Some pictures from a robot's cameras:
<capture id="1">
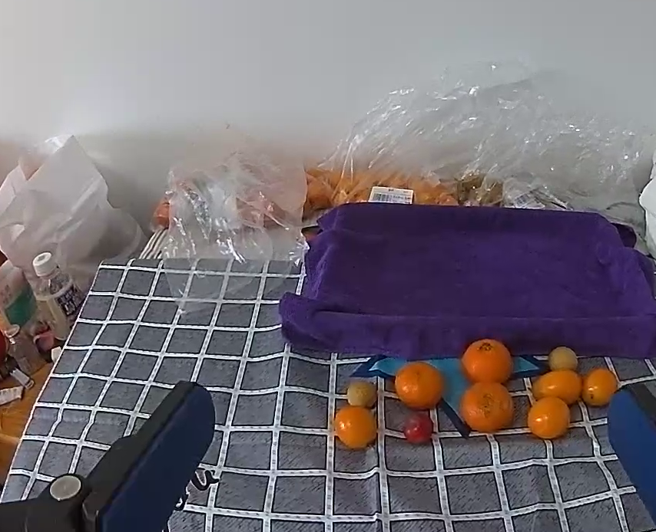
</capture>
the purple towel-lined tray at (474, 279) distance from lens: 491 mm.
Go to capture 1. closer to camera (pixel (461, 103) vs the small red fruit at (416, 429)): The small red fruit at (416, 429).
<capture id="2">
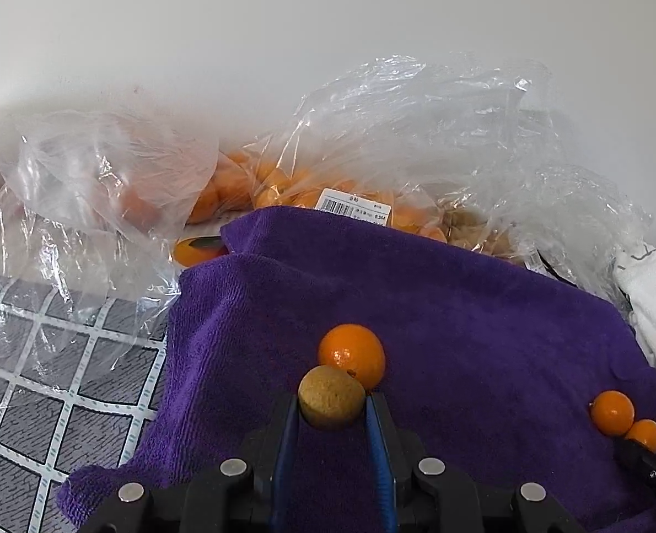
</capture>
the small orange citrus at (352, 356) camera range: 144 mm.
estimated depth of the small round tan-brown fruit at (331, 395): 109 mm.
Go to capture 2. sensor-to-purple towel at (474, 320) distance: 224 mm.
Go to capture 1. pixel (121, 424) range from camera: 360 mm.
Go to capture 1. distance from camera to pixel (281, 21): 587 mm.
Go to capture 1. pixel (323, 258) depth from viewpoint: 492 mm.
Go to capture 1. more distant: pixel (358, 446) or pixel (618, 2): Pixel (618, 2).
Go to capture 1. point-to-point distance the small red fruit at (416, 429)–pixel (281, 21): 540 mm.
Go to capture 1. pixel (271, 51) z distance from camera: 612 mm.
